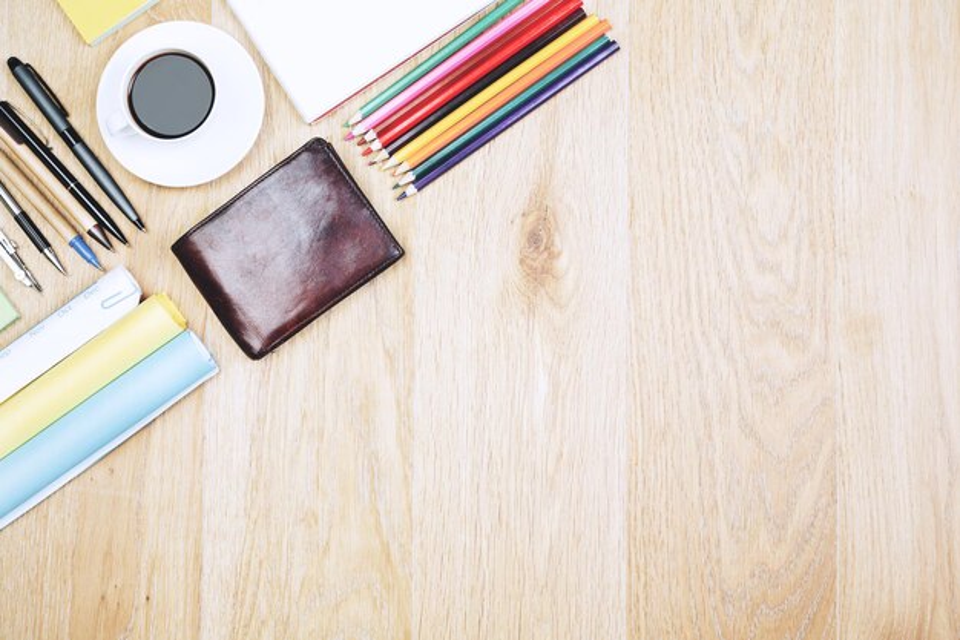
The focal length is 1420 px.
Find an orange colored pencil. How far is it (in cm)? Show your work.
Pixel: (505, 95)
Edge pixels: (388, 166), (609, 23)
Apparent size = √((609 − 388)² + (166 − 23)²) = 263 px
Real size ≈ 17.0 cm
Depth = focal length × real size / apparent size = 1420 × 17.0 / 263 = 91.8 cm
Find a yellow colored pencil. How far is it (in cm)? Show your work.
Pixel: (499, 86)
Edge pixels: (391, 161), (598, 19)
Apparent size = √((598 − 391)² + (161 − 19)²) = 251 px
Real size ≈ 16.3 cm
Depth = focal length × real size / apparent size = 1420 × 16.3 / 251 = 92.2 cm
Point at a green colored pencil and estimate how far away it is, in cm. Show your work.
Pixel: (496, 117)
Edge pixels: (394, 188), (609, 39)
Apparent size = √((609 − 394)² + (188 − 39)²) = 262 px
Real size ≈ 17.0 cm
Depth = focal length × real size / apparent size = 1420 × 17.0 / 262 = 92.1 cm
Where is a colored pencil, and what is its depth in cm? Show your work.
Pixel: (511, 120)
Edge pixels: (397, 198), (618, 45)
Apparent size = √((618 − 397)² + (198 − 45)²) = 269 px
Real size ≈ 17.5 cm
Depth = focal length × real size / apparent size = 1420 × 17.5 / 269 = 92.4 cm
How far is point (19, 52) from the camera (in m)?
0.92
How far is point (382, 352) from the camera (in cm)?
92.9
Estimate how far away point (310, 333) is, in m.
0.93
